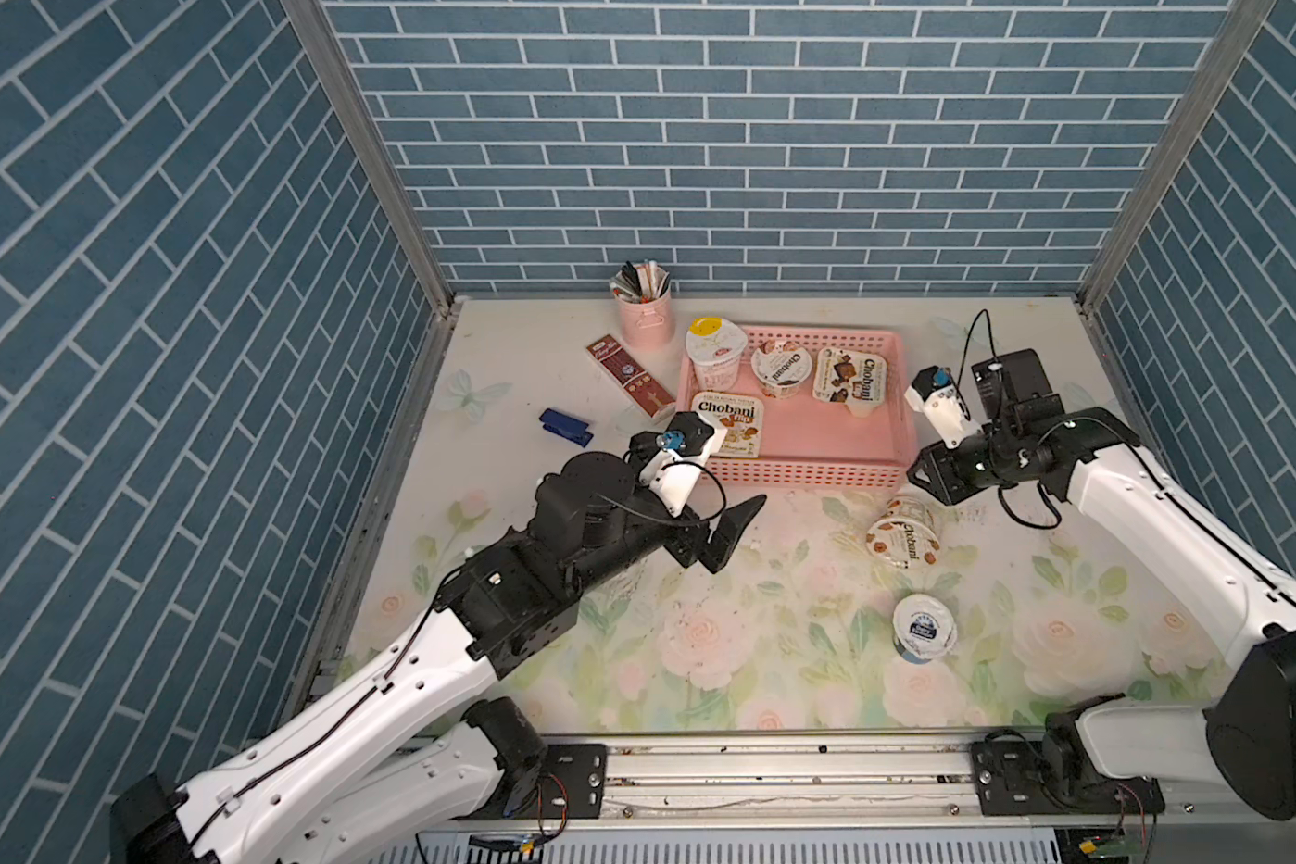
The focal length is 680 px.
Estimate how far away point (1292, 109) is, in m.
0.82
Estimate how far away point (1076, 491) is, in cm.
57.5
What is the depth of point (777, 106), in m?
0.99
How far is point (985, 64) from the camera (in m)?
0.94
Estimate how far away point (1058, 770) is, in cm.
67.2
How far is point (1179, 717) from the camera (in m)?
0.53
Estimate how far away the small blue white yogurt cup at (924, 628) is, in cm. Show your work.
Endpoints: (924, 592), (924, 664)
Physical size ≈ 8.0 cm
Size in the image = 664 - 592 = 72 px
Distance from the camera = focal length × physical size / size in the image = 680 × 8.0 / 72 = 75.6 cm
